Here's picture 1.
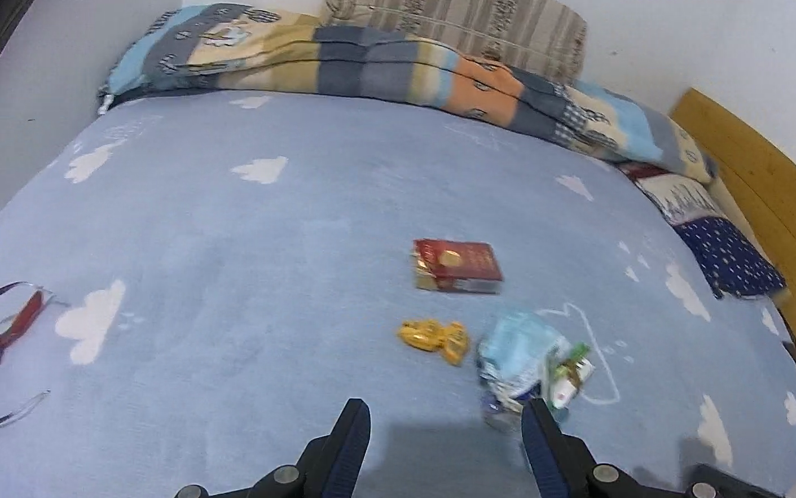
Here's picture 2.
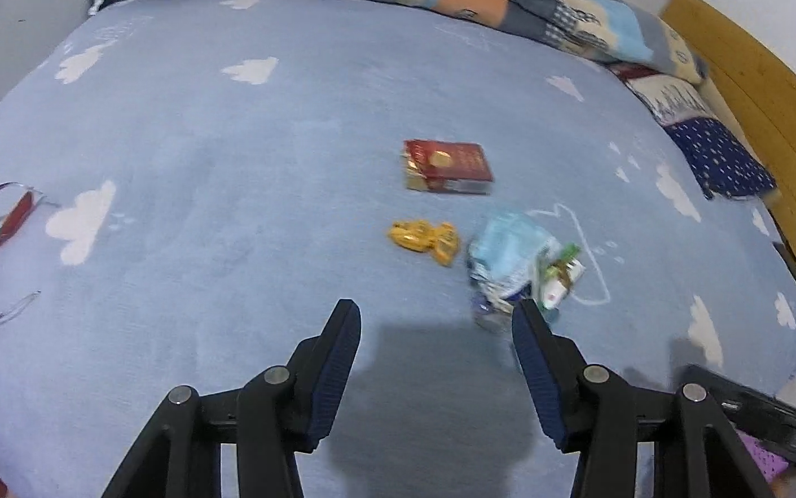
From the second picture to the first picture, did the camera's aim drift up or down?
up
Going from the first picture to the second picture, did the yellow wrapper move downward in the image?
no
